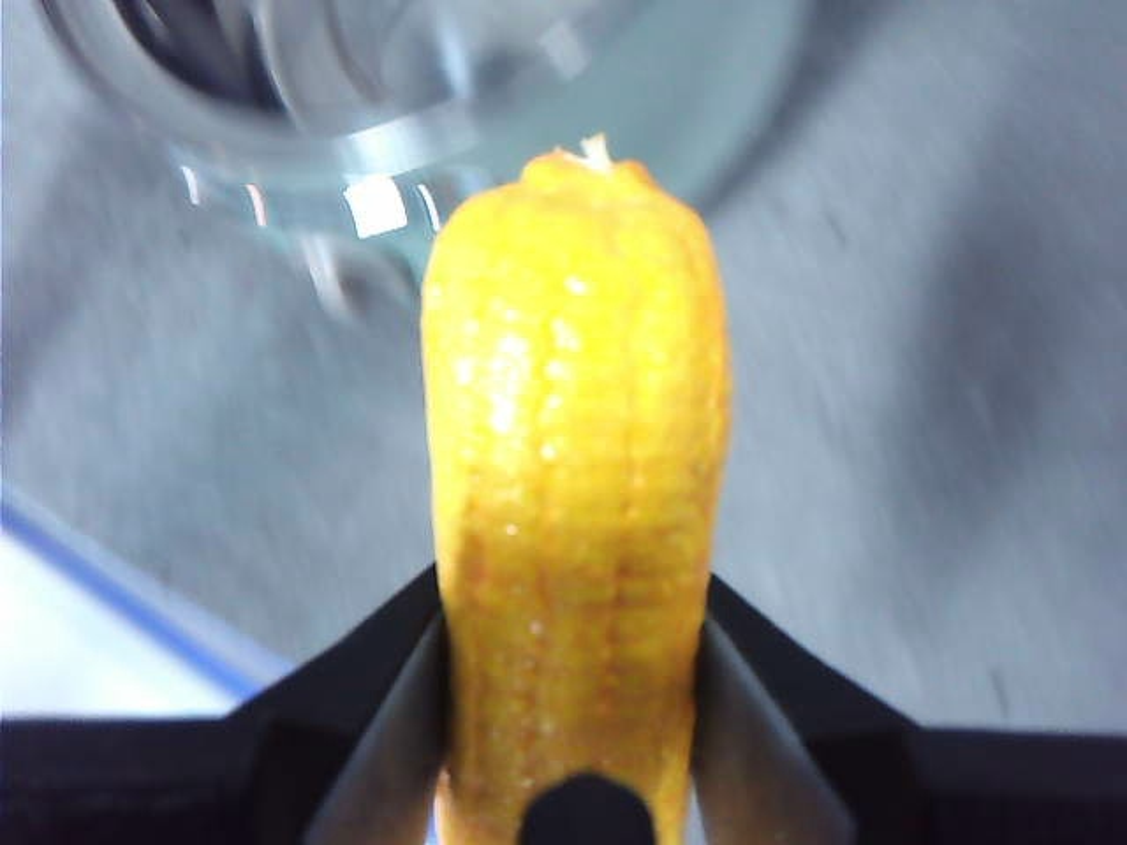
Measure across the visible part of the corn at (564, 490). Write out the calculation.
Actual size ≈ 3.6 cm
Opposite edges: (432, 490), (717, 490)
Size in the image = 717 - 432 = 285 px
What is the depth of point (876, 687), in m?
0.282
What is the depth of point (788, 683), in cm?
8.9
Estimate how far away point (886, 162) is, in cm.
29.8
